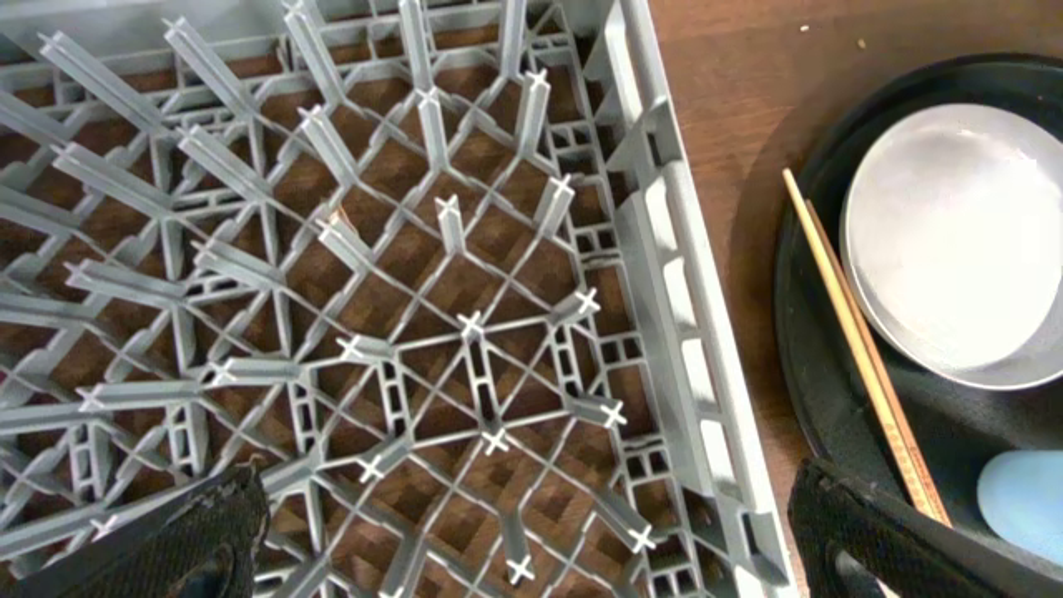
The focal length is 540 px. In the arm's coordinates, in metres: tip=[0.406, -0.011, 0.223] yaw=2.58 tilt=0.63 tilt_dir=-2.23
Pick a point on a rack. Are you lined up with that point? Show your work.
Rack: pixel (681, 299)
Spot straight below the gripper: (503, 423)
Gap right in the image ≈ 0.088 m
Gap up in the image ≈ 0.065 m
Image right, in the arm's axes = (cos(yaw), sin(yaw)) = (cos(2.58), sin(2.58)) = (-0.846, 0.533)
Image up, in the arm's axes = (-sin(yaw), cos(yaw)) = (-0.533, -0.846)
Move = gap right × image right + gap up × image up = 0.088 × (-0.846, 0.533) + 0.065 × (-0.533, -0.846) = (-0.109, -0.008) m
Goal = tip + move = (0.406, -0.011) + (-0.109, -0.008) = (0.297, -0.019) m
Distance to move = √((-0.109)² + (-0.008)²) = 0.109 m
Lined up (within 0.02 m)? 0.109 ≥ 0.02, so no
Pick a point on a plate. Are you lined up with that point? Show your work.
Plate: pixel (964, 249)
Spot straight below the gripper: (503, 423)
Gap right in the image ≈ 0.309 m
Gap up in the image ≈ 0.116 m
Image right, in the arm's axes = (cos(yaw), sin(yaw)) = (cos(2.58), sin(2.58)) = (-0.846, 0.533)
Image up, in the arm's axes = (-sin(yaw), cos(yaw)) = (-0.533, -0.846)
Move = gap right × image right + gap up × image up = 0.309 × (-0.846, 0.533) + 0.116 × (-0.533, -0.846) = (-0.323, 0.067) m
Goal = tip + move = (0.406, -0.011) + (-0.323, 0.067) = (0.083, 0.056) m
Distance to move = √((-0.323)² + 0.067²) = 0.330 m
Lined up (within 0.02 m)? 0.330 ≥ 0.02, so no
